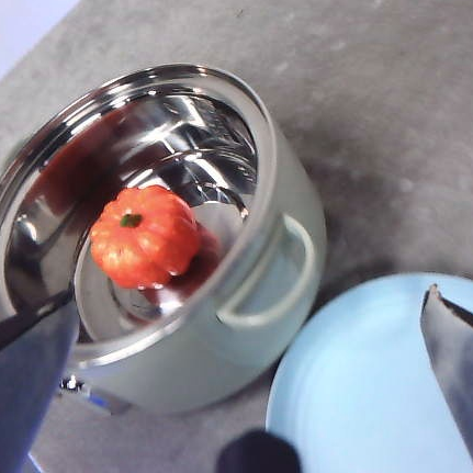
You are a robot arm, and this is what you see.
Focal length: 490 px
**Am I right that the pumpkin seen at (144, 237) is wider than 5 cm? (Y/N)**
Y.

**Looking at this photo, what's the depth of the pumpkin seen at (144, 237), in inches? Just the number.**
13.8

